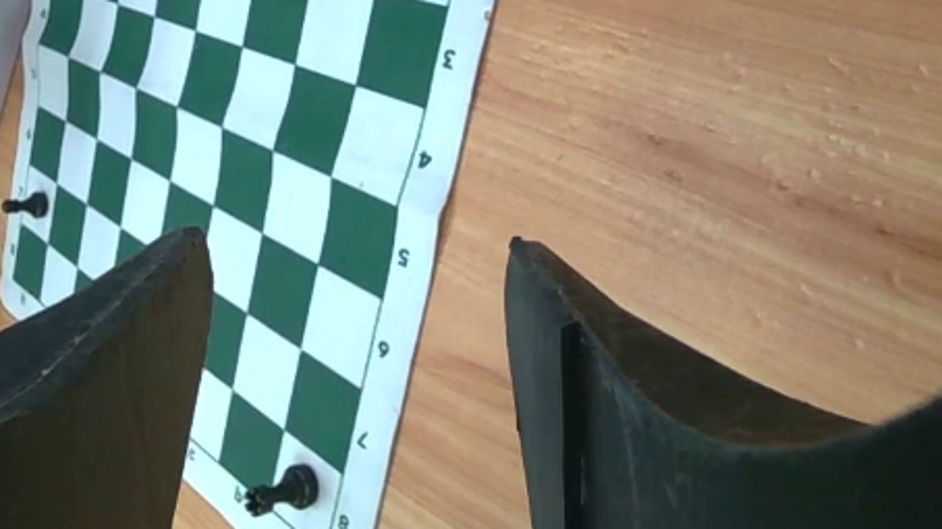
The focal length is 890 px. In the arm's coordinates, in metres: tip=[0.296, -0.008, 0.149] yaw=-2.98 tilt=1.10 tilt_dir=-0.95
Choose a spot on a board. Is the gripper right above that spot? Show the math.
Board: at (254, 73)
Where the gripper would land: (692, 225)
Offset right in the image ≈ -0.196 m
Offset up in the image ≈ 0.061 m
Image right, in the arm's axes = (cos(yaw), sin(yaw)) = (cos(-2.98), sin(-2.98)) = (-0.987, -0.161)
Image up, in the arm's axes = (-sin(yaw), cos(yaw)) = (0.161, -0.987)
Move = offset right × image right + offset up × image up = -0.196 × (-0.987, -0.161) + 0.061 × (0.161, -0.987) = (0.203, -0.029) m
Target = tip + move = (0.296, -0.008) + (0.203, -0.029) = (0.499, -0.037) m
Distance to move = √(0.203² + (-0.029)²) = 0.205 m
Lined up (within 0.02 m)? 0.205 ≥ 0.02, so no
